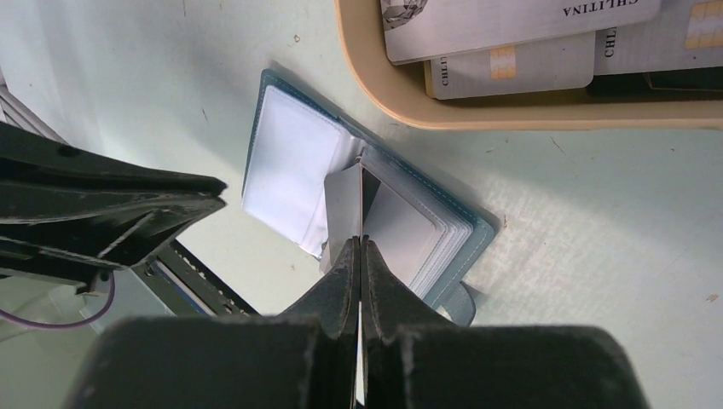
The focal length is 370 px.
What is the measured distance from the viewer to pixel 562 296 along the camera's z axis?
165 millimetres

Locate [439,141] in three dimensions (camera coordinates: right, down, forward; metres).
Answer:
(0.035, -0.030, 0.172)

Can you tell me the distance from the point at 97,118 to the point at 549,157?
45.4 cm

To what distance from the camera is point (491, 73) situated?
126mm

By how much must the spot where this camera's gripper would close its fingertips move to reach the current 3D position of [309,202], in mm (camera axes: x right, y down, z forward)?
(-32, -18, 80)

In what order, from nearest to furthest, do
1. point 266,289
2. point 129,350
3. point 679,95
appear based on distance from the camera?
1. point 129,350
2. point 679,95
3. point 266,289

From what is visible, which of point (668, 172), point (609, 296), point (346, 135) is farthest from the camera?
point (346, 135)

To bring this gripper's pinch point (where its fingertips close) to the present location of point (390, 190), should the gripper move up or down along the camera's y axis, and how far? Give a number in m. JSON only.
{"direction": "up", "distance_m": 0.024}

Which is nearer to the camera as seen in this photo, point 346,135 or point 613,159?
point 613,159

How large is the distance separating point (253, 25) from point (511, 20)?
15.7cm

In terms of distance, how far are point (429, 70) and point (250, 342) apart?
133 millimetres

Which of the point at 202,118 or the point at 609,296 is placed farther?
the point at 202,118

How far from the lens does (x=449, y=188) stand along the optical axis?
0.18 metres

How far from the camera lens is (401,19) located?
13.7 cm

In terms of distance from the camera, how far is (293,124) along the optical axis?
0.673 ft

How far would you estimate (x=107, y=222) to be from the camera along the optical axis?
20.6cm

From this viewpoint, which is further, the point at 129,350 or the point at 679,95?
the point at 679,95

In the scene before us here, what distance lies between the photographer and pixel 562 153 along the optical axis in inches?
5.64

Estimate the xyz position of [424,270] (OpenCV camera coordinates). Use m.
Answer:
(0.030, 0.033, 0.184)

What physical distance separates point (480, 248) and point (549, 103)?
0.08 meters

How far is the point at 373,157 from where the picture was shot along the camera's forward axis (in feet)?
0.61

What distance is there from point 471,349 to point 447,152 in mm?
148

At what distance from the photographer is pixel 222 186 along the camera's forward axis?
0.724ft

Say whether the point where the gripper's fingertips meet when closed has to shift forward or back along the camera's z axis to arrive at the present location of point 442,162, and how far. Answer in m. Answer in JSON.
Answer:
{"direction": "forward", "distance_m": 0.026}

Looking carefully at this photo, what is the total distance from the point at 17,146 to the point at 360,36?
0.19m

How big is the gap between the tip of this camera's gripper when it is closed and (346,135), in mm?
70

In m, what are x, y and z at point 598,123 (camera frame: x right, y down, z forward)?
(0.062, -0.022, 0.097)
